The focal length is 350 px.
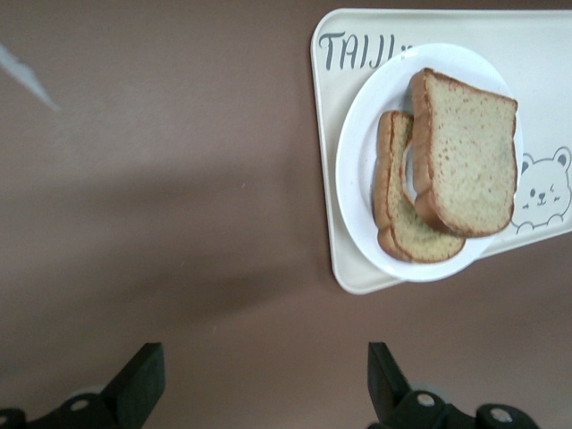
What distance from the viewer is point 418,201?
0.979 feet

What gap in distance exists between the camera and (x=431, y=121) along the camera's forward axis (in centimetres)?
29.4

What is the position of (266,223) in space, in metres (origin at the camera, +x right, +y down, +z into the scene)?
(-0.020, 0.005, 0.315)

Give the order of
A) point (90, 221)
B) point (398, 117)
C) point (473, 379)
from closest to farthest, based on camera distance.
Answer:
1. point (90, 221)
2. point (398, 117)
3. point (473, 379)

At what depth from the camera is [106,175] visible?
0.864 feet

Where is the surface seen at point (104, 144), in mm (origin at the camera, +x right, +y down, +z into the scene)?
(-139, -56, 260)

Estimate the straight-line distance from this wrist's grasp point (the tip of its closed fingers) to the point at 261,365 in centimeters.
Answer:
18.9

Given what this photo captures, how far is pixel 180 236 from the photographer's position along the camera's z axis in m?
0.290

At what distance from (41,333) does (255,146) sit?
8.83 inches

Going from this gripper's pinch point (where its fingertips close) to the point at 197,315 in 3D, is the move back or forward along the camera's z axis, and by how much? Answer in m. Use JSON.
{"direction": "forward", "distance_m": 0.141}

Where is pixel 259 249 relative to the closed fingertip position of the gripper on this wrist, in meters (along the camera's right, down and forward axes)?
(-0.016, -0.034, 0.152)

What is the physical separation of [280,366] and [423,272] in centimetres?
17.5

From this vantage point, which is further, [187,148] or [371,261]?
[371,261]

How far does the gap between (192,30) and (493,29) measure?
31.6 centimetres

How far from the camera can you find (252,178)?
0.998 feet

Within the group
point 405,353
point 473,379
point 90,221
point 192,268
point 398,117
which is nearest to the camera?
point 90,221

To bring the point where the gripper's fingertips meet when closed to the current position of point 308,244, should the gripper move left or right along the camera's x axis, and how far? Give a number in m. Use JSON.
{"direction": "right", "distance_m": 0.030}

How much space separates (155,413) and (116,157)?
22.4 centimetres

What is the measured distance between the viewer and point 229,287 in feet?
1.022

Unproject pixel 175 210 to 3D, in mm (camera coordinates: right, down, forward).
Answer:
(-93, -7, 285)

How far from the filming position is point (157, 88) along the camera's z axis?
0.875ft

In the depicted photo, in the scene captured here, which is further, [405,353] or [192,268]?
[405,353]

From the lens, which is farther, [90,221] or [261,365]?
[261,365]

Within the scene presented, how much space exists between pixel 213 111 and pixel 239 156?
4.2 centimetres

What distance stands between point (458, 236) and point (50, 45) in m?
0.351

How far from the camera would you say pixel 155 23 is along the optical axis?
10.21 inches

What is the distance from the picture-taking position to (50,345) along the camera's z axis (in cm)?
26.7
